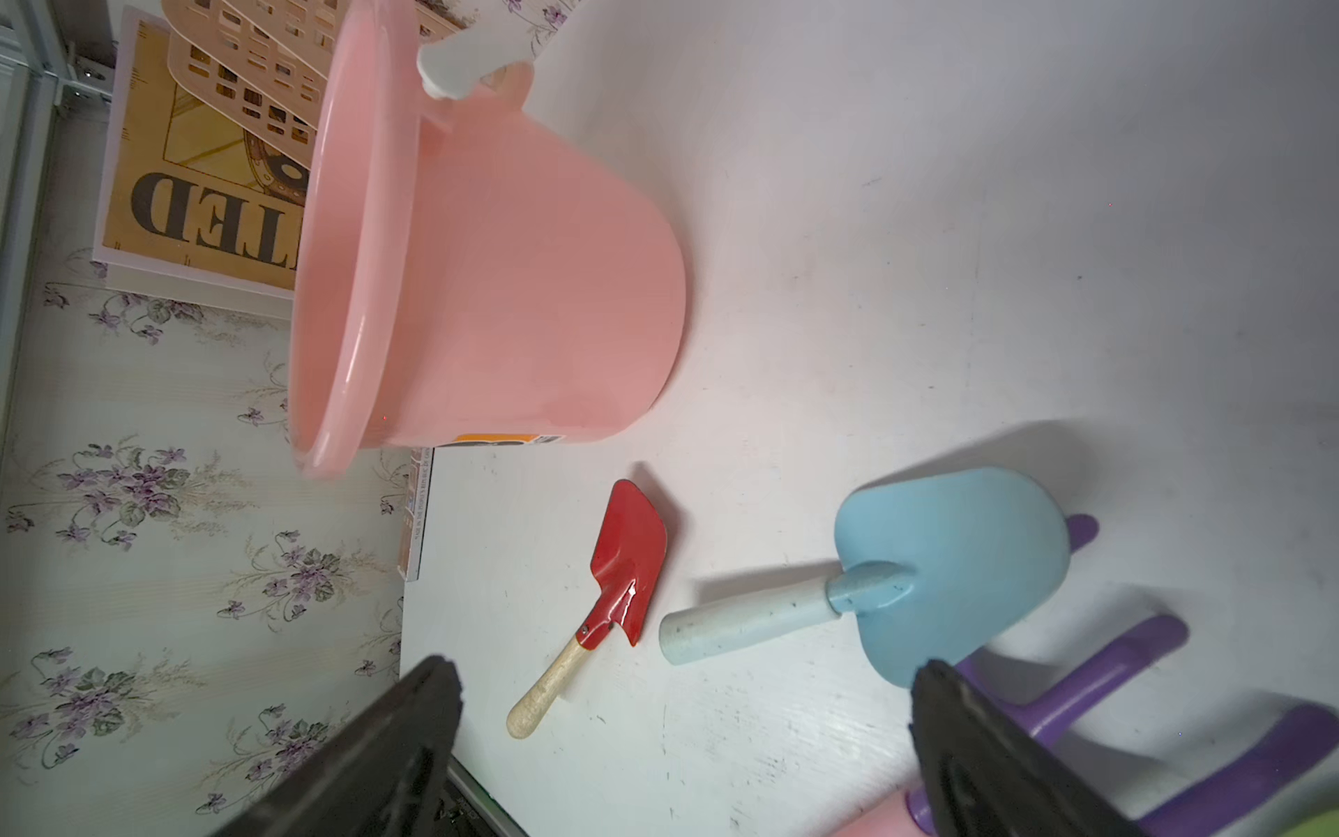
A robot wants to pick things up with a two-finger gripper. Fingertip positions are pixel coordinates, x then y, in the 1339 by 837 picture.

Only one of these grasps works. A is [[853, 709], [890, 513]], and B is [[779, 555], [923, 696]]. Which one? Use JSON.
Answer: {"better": "B", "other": "finger_hits_object"}

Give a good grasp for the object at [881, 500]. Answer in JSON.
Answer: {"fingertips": [[815, 518], [931, 733]]}

